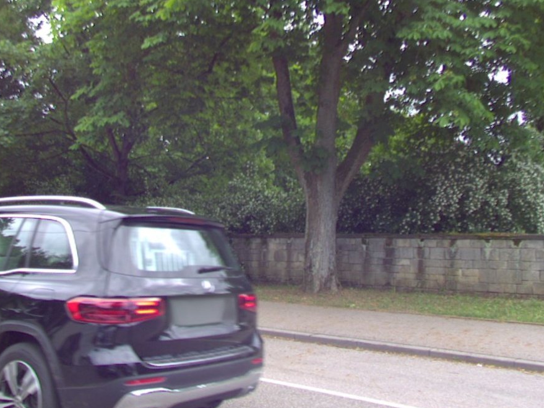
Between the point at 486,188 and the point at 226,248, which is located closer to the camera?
the point at 226,248

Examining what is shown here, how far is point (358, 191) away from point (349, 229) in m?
1.01

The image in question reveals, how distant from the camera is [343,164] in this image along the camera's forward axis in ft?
48.1

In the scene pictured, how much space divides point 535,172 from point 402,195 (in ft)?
10.4

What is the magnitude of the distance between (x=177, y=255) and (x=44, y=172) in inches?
889

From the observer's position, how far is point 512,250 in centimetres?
1370

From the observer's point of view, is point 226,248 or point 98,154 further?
point 98,154

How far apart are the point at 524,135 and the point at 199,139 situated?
41.7ft

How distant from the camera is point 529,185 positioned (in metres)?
14.2

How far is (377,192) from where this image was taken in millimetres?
15236

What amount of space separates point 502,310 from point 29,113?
39.9 ft

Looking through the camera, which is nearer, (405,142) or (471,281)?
(471,281)

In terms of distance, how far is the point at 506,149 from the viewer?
1478 cm

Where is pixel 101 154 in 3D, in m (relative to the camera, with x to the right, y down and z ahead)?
(-6.12, -1.74, 21.64)

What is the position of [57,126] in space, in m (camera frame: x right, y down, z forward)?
(-6.84, -2.40, 19.04)

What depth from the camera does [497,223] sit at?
1487 cm

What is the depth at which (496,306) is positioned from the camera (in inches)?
475

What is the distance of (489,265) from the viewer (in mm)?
13920

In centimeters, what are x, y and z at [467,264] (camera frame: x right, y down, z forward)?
(420, 129, 1416)

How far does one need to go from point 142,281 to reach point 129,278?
10 centimetres

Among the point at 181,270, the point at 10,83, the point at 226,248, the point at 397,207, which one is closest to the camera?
the point at 226,248

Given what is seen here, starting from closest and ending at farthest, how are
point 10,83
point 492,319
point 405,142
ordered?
point 492,319, point 405,142, point 10,83

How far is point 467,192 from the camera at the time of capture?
14.5 m
